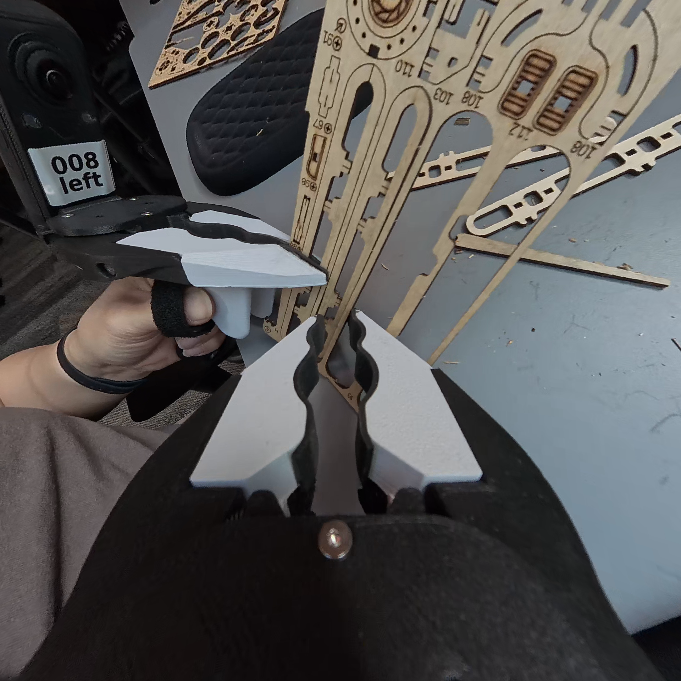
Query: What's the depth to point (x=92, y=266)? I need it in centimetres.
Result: 13.2 cm
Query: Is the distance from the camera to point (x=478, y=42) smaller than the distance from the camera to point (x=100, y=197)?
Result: yes
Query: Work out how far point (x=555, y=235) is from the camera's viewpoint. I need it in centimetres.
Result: 15.3 cm
